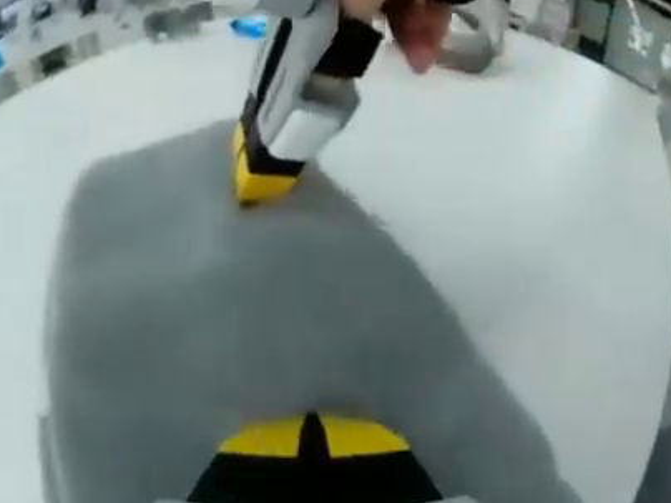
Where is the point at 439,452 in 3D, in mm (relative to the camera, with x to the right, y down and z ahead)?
(41, 75, 114)

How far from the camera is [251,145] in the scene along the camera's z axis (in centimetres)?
16.3

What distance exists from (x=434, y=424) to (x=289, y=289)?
89 mm

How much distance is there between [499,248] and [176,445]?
0.20m

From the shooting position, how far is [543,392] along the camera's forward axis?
5.37 inches

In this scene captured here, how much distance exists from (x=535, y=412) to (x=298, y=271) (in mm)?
134

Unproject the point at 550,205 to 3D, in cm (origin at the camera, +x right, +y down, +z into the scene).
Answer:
(17.3, -3.9, 24.4)

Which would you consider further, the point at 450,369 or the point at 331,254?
the point at 331,254

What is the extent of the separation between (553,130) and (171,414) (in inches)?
18.61

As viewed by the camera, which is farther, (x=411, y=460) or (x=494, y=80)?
(x=494, y=80)

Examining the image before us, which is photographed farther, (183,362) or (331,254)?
(331,254)

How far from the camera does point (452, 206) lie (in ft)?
0.75

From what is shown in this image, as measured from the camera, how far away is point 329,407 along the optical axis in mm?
125

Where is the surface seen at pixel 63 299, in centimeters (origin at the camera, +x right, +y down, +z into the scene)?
(-15.1, 2.5, 15.4)

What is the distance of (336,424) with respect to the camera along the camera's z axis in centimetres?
10.1

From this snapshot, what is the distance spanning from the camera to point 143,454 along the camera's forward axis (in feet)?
0.34

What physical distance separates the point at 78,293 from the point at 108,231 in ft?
0.16

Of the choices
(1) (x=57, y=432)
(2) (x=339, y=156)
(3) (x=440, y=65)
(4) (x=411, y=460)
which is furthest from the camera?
(3) (x=440, y=65)

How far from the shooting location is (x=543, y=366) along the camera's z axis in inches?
5.77

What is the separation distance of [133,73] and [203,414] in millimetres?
605

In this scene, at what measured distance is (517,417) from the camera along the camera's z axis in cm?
12.8

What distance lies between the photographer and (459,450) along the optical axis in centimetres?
11.5

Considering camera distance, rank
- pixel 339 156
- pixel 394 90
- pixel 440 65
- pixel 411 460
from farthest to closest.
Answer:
pixel 440 65 → pixel 394 90 → pixel 339 156 → pixel 411 460
